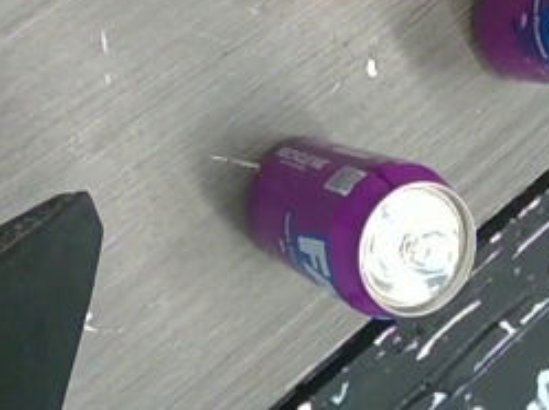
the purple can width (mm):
58
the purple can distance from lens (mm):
332
